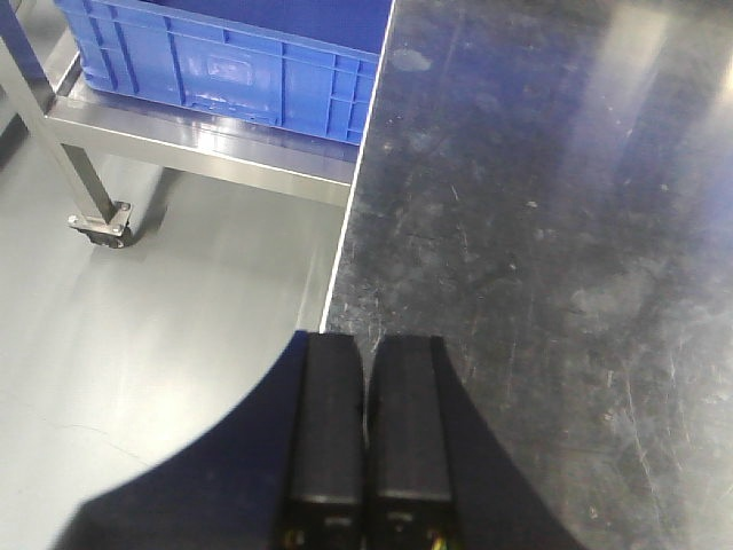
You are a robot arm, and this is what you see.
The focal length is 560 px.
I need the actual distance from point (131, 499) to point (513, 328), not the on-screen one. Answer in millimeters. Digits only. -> 221
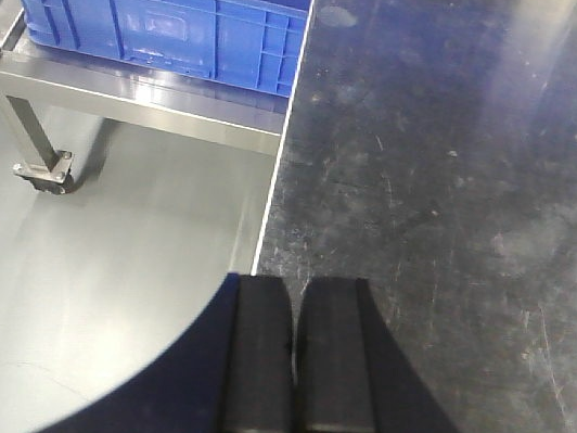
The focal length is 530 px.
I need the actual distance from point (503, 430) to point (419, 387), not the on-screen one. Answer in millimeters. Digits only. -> 176
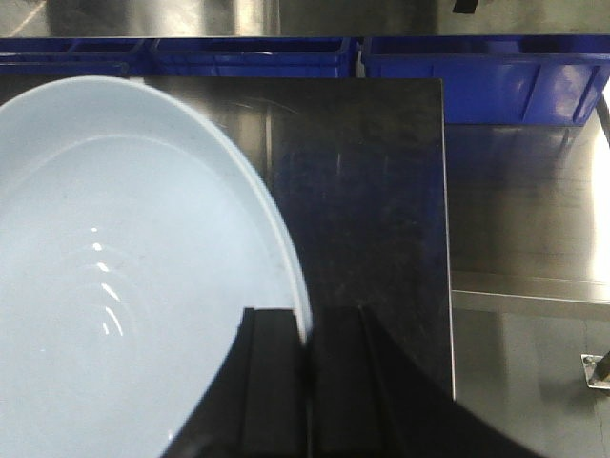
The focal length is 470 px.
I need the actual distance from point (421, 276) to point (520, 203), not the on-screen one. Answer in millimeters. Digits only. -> 608
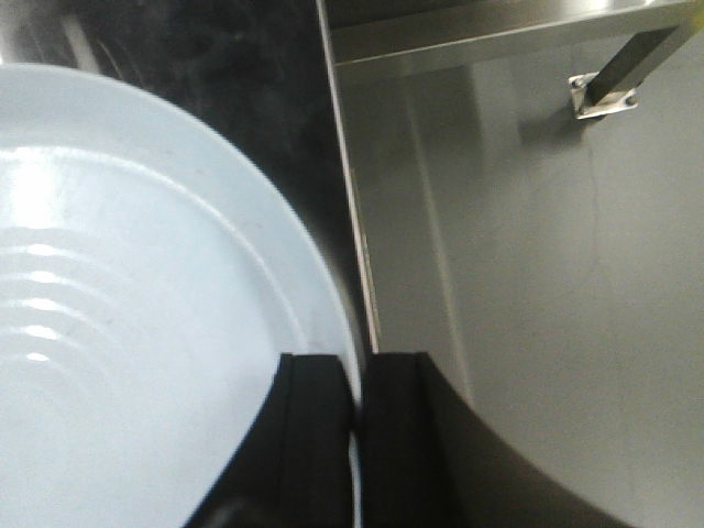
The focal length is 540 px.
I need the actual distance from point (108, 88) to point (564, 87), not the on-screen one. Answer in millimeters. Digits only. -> 1006
